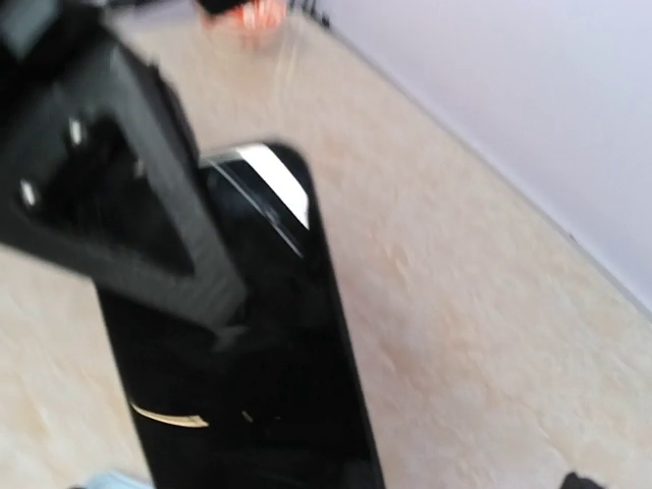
Input: Which is nearer in depth, the spot at pixel (290, 349) or the spot at pixel (524, 197)? Reply in plain English.
Output: Comparing how far the spot at pixel (290, 349) and the spot at pixel (524, 197) are from the camera, the nearer is the spot at pixel (290, 349).
Input: Which is nearer in depth, the spot at pixel (384, 139) or the spot at pixel (155, 78)? Reply in plain English.
Output: Comparing how far the spot at pixel (384, 139) and the spot at pixel (155, 78) are from the camera, the nearer is the spot at pixel (155, 78).
Input: What's the camera's distance to the spot at pixel (521, 149), in cm? Reply in plain English.
Output: The scene depth at the spot at pixel (521, 149) is 58.9 centimetres.
